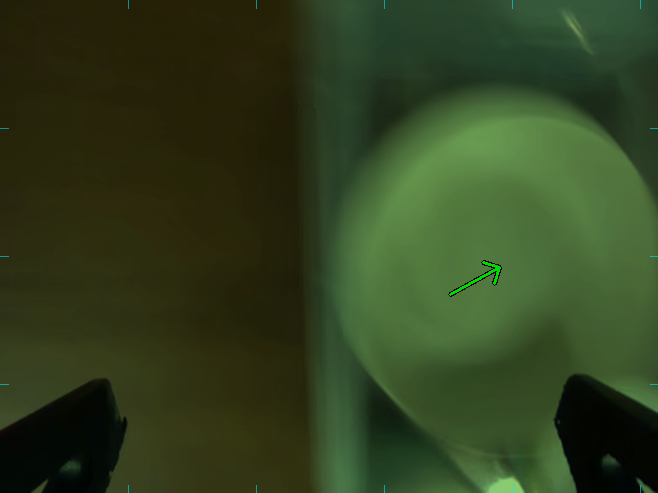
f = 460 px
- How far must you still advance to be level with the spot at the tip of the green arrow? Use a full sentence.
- The approach depth from the fingertips to the spot at the tip of the green arrow is about 8.1 in.
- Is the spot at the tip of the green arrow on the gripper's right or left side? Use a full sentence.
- The spot at the tip of the green arrow is positioned to the gripper's right.
